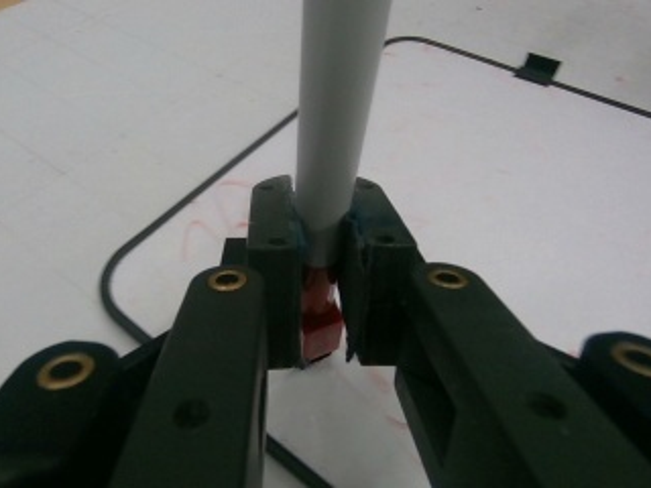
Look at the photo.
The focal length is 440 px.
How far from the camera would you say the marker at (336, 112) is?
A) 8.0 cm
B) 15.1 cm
A)
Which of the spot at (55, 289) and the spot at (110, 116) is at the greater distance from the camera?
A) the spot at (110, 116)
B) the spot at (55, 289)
A)
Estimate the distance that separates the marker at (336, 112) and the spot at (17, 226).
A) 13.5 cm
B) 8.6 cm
A)
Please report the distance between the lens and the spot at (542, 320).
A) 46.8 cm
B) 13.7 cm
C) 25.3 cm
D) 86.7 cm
B)
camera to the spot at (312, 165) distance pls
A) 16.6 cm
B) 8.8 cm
B)
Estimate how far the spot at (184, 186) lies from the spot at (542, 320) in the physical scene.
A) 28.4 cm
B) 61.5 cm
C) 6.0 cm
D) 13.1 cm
D)
